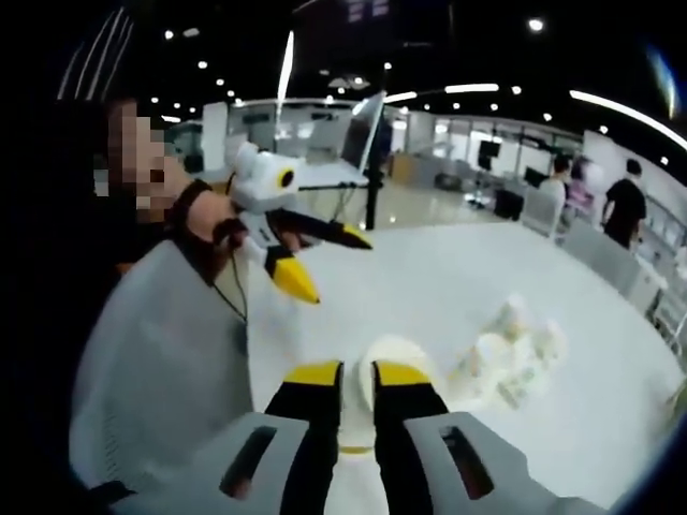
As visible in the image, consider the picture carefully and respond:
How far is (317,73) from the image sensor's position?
3.670 meters

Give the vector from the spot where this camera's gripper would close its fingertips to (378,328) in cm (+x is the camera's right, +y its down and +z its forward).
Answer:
(2.4, 4.6, 20.6)

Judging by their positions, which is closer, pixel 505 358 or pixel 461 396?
pixel 505 358

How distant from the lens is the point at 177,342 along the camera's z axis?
7.26 inches

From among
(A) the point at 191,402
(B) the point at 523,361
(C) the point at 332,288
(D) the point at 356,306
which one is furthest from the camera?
(C) the point at 332,288

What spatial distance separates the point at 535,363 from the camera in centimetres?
19.8

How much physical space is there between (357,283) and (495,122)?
233.54 inches

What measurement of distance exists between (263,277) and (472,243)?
1.971 ft

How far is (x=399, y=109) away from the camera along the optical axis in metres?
4.918

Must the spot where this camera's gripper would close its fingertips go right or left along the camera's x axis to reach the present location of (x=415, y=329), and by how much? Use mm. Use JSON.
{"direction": "right", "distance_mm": 83}

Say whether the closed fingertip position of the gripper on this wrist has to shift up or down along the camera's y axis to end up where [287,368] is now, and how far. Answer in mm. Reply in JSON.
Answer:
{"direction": "down", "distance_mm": 81}

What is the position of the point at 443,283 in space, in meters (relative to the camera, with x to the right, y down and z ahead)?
(0.184, 0.046, 0.449)

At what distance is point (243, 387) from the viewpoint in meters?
0.235

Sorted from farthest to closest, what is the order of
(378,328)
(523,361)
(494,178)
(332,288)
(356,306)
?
1. (494,178)
2. (332,288)
3. (356,306)
4. (378,328)
5. (523,361)

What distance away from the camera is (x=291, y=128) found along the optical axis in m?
5.225

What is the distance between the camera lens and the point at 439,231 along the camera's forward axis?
2.323 feet

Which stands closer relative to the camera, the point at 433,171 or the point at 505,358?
the point at 505,358

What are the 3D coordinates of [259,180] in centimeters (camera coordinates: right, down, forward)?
(-11.3, -9.5, 24.0)

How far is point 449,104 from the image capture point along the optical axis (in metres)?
4.375

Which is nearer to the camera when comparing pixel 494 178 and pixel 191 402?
pixel 191 402

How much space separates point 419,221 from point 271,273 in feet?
10.909

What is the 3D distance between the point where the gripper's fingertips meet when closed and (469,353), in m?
0.154

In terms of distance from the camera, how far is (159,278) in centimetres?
18.9

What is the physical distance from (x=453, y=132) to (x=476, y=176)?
1249mm

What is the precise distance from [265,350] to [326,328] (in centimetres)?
9.6

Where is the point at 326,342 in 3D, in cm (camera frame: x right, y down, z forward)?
(-4.0, 11.4, 30.4)

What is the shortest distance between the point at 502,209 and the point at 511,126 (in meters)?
2.352
